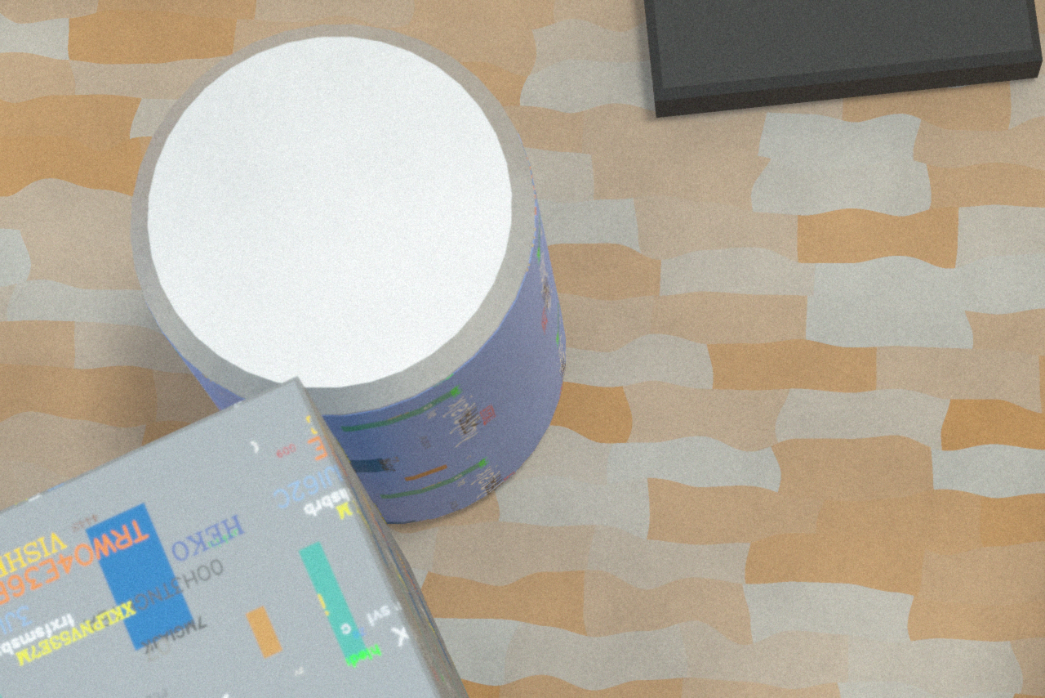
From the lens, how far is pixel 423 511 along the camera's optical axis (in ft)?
1.996

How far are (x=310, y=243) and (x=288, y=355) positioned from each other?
2.1cm

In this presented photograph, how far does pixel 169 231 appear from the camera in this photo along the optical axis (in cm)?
52.7

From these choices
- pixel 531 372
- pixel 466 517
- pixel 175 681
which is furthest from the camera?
pixel 466 517

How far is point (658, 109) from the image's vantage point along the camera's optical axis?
0.634 m

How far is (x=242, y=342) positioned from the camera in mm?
520

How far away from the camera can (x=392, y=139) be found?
528 millimetres

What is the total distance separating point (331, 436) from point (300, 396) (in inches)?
1.30

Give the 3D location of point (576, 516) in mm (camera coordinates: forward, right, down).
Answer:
(620, 12, 36)

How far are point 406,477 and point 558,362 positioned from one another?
0.048m

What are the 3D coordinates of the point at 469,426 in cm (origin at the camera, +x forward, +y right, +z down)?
(56.0, -1.0, 1.5)

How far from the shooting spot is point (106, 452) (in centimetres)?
63.1

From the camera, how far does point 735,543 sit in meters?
0.617

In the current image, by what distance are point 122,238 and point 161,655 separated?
0.209m

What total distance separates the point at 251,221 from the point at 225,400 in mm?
35

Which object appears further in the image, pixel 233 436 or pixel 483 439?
pixel 483 439

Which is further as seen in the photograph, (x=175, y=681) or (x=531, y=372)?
(x=531, y=372)

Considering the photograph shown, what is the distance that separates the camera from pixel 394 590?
0.456m

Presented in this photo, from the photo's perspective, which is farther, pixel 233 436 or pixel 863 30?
pixel 863 30

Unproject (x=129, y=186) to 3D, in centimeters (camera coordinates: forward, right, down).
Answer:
(64.6, -8.7, -3.6)

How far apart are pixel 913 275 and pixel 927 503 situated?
0.050 metres

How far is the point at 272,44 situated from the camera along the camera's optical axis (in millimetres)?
535

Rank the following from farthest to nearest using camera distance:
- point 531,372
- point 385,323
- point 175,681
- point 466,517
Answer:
point 466,517
point 531,372
point 385,323
point 175,681
